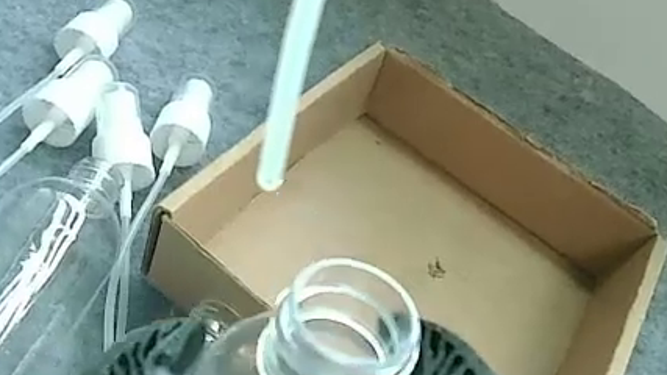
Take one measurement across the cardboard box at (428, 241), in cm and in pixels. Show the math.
Real size ≈ 16.1 cm
Endpoints: (229, 151), (636, 335)
Size in the image = √((636 - 229)² + (335 - 151)²) = 447 px
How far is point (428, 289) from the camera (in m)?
0.293
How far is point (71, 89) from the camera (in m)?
0.279
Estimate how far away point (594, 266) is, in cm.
32.2
